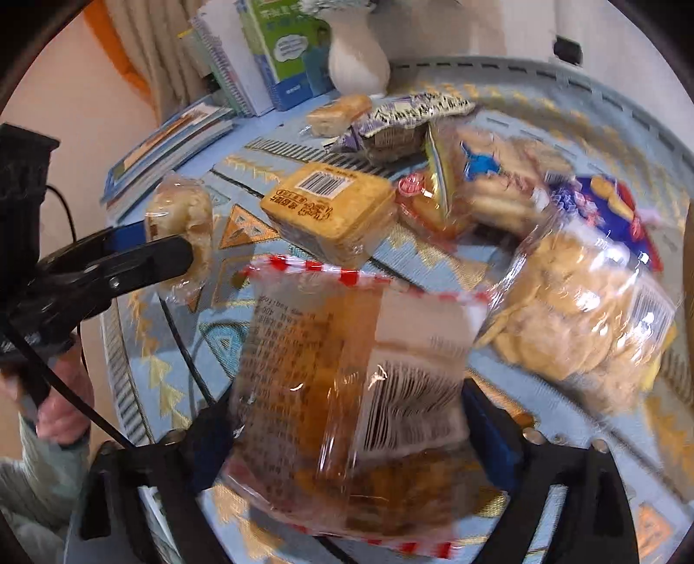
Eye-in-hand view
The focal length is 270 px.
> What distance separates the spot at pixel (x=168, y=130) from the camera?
35.1 centimeters.
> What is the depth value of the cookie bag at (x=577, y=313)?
8.0 centimeters.
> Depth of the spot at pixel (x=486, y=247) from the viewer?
14.7 centimeters.
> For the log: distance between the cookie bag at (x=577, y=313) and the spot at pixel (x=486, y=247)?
7.8 centimeters.
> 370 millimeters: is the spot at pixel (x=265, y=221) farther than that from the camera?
No.
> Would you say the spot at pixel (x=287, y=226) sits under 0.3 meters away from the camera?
Yes.
